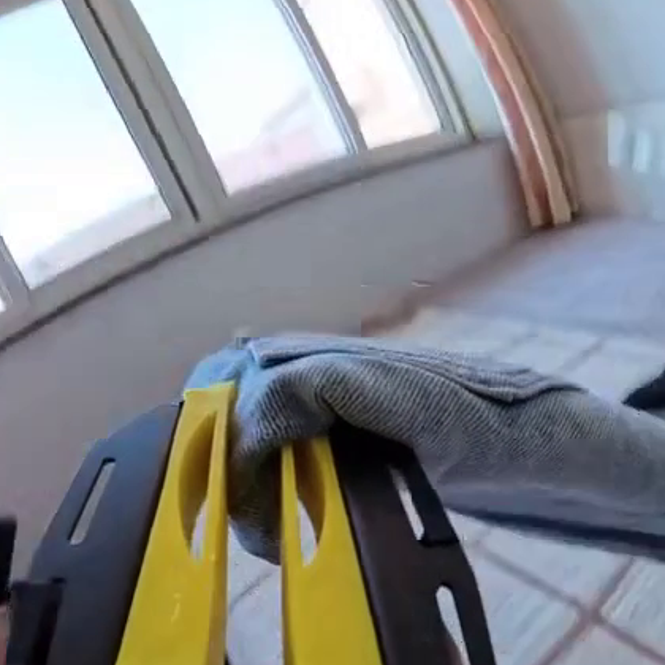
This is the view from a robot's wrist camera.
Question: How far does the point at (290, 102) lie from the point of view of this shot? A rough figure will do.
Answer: Looks like 160 centimetres.

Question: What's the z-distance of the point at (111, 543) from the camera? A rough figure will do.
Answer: Roughly 7 centimetres.

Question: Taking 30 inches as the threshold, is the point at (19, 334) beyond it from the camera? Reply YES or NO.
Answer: YES

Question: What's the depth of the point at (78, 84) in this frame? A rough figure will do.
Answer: 119 centimetres.

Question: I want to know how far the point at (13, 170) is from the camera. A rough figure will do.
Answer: Close to 112 centimetres.

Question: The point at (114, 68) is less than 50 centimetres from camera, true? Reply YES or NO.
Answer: NO

